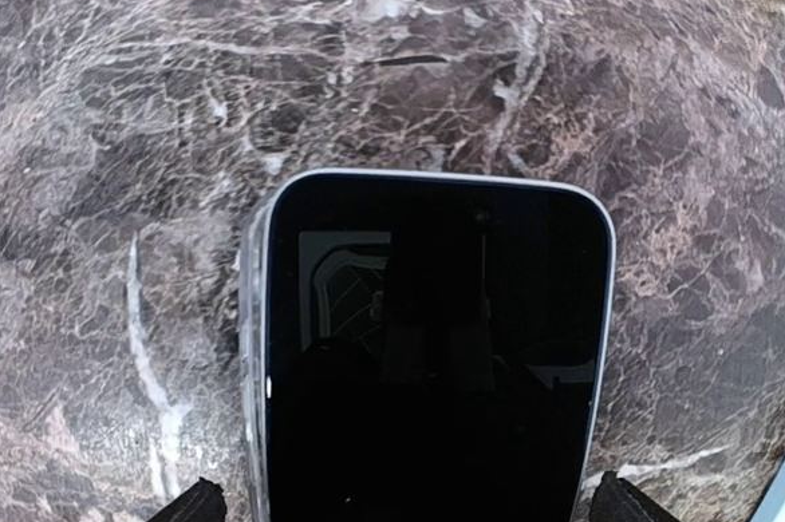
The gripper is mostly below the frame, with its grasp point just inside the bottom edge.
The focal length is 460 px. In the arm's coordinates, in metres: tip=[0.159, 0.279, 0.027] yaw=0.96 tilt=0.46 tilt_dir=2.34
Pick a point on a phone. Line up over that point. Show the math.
Phone: pixel (426, 311)
Going straight down, the gripper lands at: (408, 500)
Error right in the image ≈ 0.004 m
Error up in the image ≈ 0.045 m
Image right, in the arm's axes = (cos(yaw), sin(yaw)) = (cos(0.96), sin(0.96)) = (0.574, 0.819)
Image up, in the arm's axes = (-sin(yaw), cos(yaw)) = (-0.819, 0.574)
Move = error right × image right + error up × image up = 0.004 × (0.574, 0.819) + 0.045 × (-0.819, 0.574) = (-0.035, 0.029) m
New position = tip + move = (0.159, 0.279) + (-0.035, 0.029) = (0.124, 0.308) m
Length of the move = √((-0.035)² + 0.029²) = 0.045 m
Lined up before the move (within 0.02 m)? 0.045 ≥ 0.02, so no
